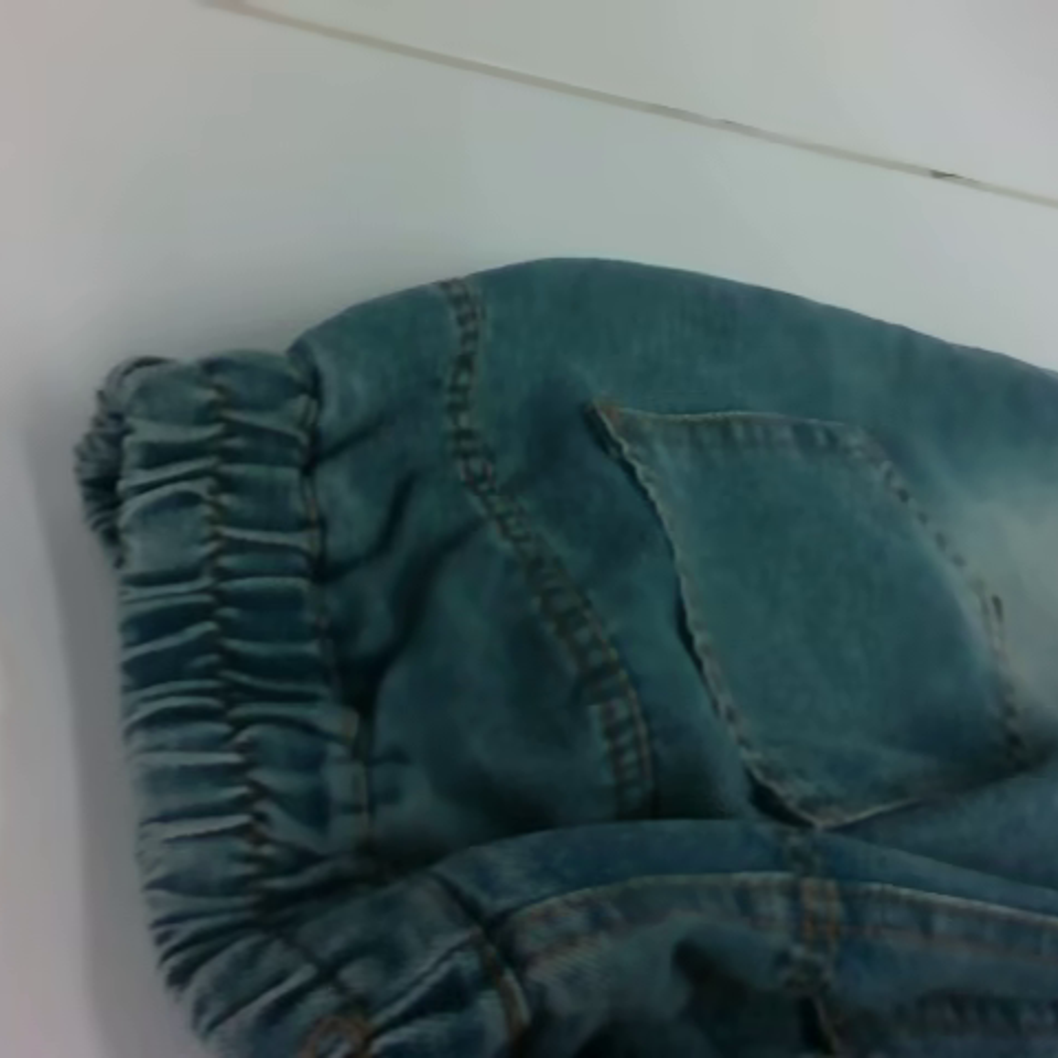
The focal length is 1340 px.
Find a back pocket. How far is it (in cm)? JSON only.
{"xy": [845, 629], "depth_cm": 35.0}
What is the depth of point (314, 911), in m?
0.235
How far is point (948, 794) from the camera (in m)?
0.323
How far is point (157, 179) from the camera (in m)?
0.311
